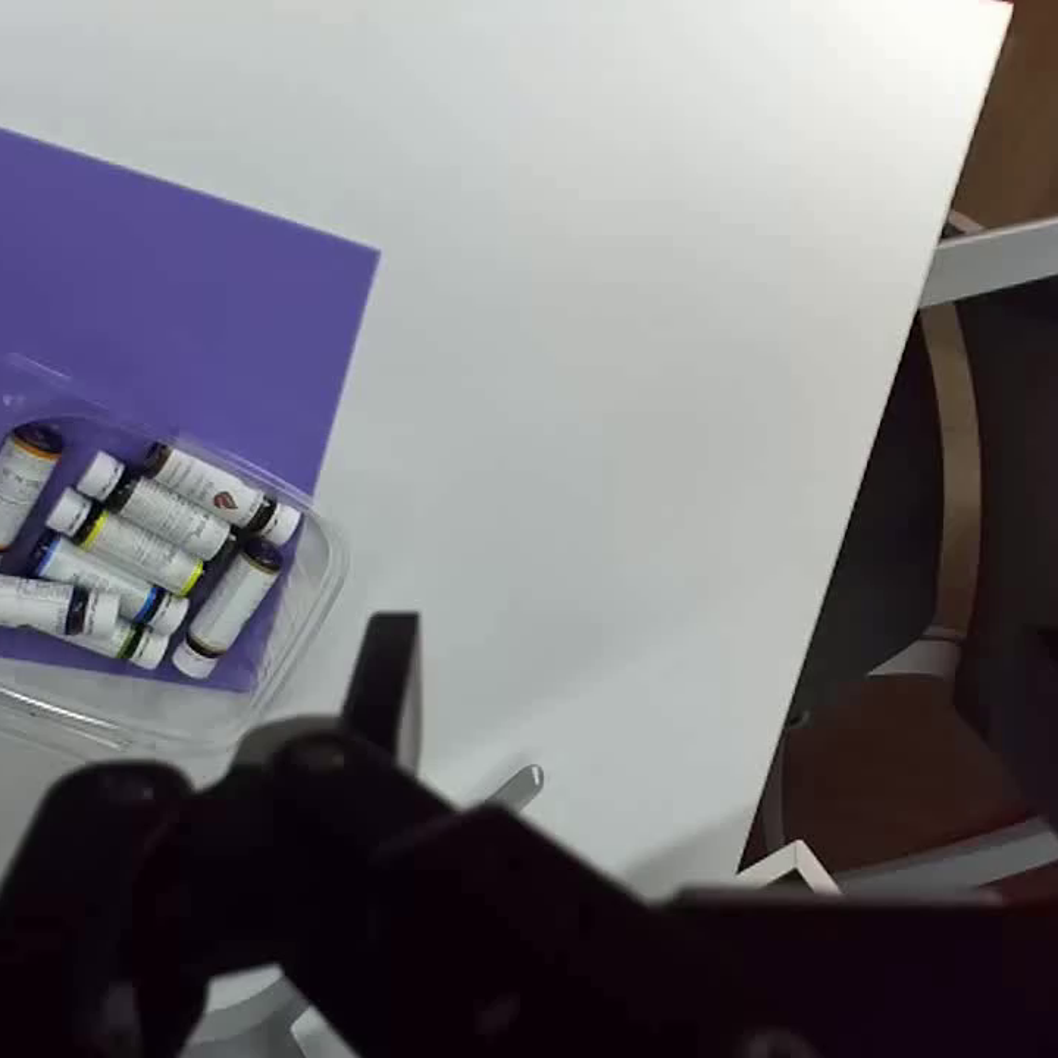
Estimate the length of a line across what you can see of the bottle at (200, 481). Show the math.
True size ~ 8.0 cm
Edges: (149, 452), (292, 534)
Size in pixels = sqrt((292 - 149)**2 + (534 - 452)**2) = 165 px
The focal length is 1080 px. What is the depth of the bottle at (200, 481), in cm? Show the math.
Distance = focal length * true size / size in pixels = 1080 * 8.0 / 165 = 52.4 cm
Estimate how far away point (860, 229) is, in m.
0.589
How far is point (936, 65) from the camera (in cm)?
56.1
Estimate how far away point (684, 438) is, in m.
0.616
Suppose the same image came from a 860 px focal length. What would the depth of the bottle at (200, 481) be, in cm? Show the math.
Distance = focal length * true size / size in pixels = 860 * 8.0 / 165 = 41.7 cm
